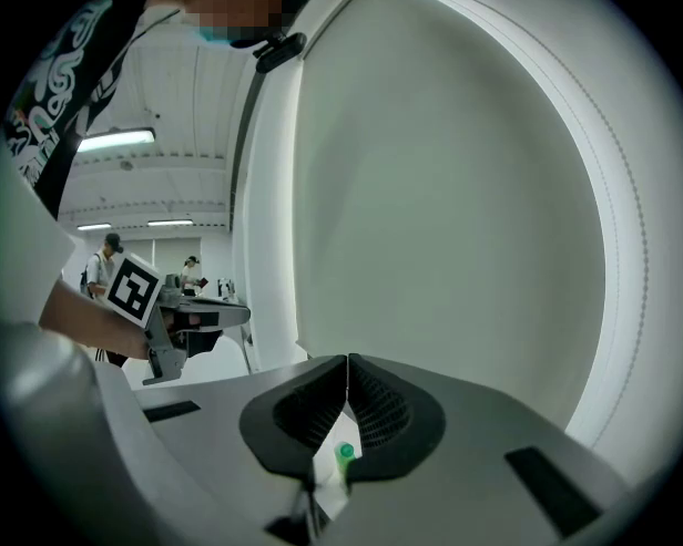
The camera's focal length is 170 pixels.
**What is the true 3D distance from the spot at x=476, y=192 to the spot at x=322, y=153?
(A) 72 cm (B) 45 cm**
B

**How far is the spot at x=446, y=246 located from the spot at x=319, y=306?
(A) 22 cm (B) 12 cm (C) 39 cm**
C

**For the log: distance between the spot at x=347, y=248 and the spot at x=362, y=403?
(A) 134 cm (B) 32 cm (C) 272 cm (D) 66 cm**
B

